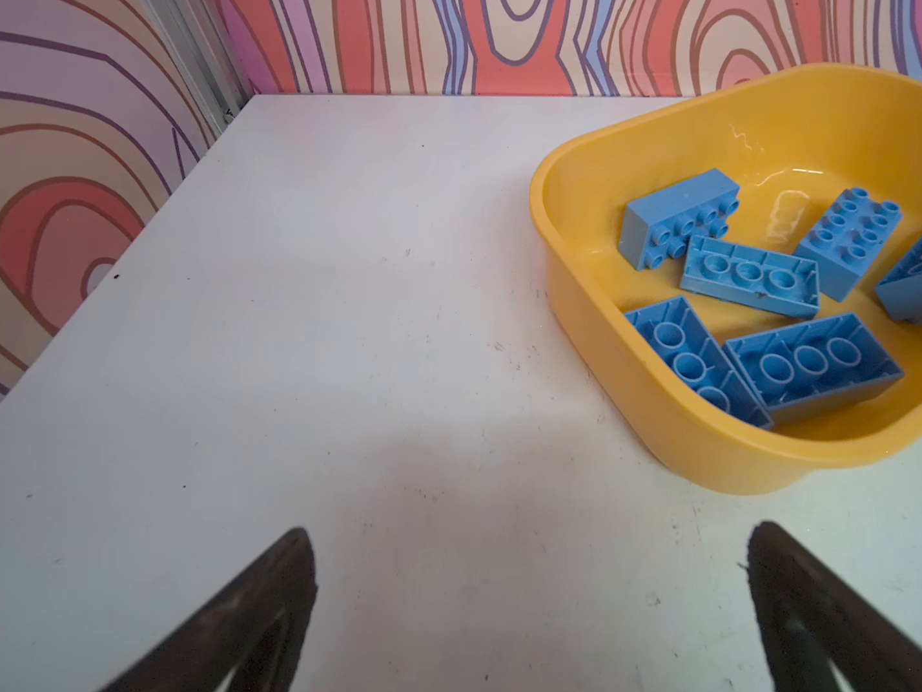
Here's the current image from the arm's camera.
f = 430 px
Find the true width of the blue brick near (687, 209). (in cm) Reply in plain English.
For the blue brick near (687, 209), the width is 2.9 cm.

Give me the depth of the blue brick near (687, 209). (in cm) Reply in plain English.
Measured from the camera, the blue brick near (687, 209) is 22.7 cm away.

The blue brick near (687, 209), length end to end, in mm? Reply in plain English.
In the real world, the longest dimension of the blue brick near (687, 209) is about 68 mm.

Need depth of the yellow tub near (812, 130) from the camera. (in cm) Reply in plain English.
The camera sees the yellow tub near (812, 130) at a depth of 27.7 cm.

